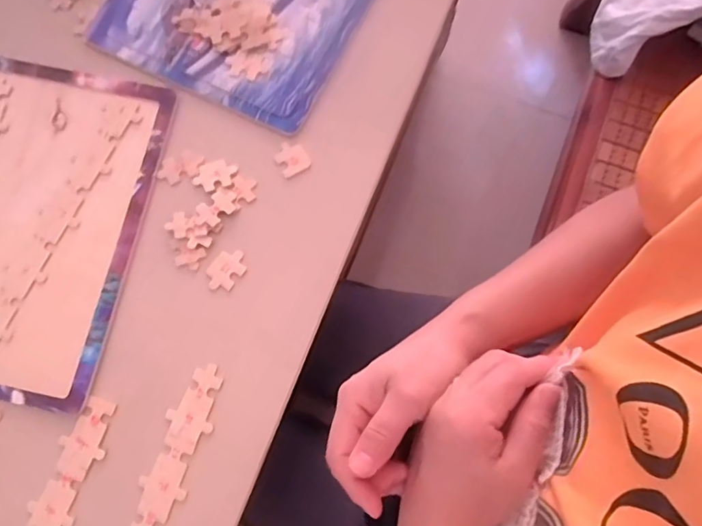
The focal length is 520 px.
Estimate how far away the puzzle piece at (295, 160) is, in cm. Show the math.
Edge pixels: (283, 143), (300, 173)
Physical span: about 3.0 cm
Span in pixels = sqrt((300 - 283)^2 + (173 - 143)^2) = 34 px
Distance = focal length * physical span / span in pixels = 520 * 3.0 / 34 = 45.9 cm
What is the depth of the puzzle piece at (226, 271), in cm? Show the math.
Edge pixels: (205, 271), (246, 271)
Physical span: about 3.4 cm
Span in pixels = 246 - 205 = 41 px
Distance = focal length * physical span / span in pixels = 520 * 3.4 / 41 = 43.1 cm
